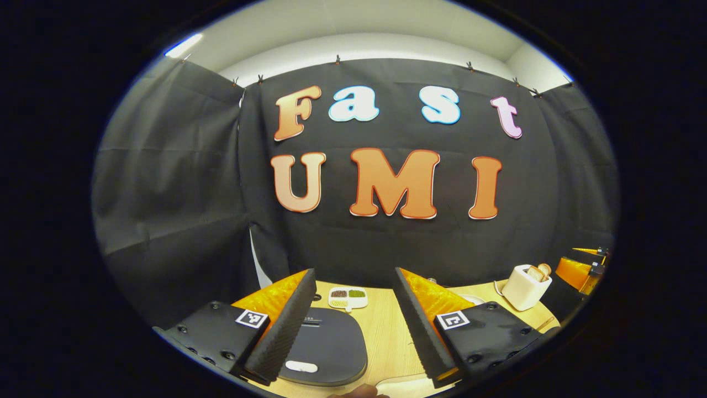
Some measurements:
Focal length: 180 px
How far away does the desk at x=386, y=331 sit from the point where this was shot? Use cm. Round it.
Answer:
About 42 centimetres.
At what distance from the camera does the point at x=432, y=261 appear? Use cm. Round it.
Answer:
About 69 centimetres.
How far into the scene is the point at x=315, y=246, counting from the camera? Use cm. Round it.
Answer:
About 83 centimetres.
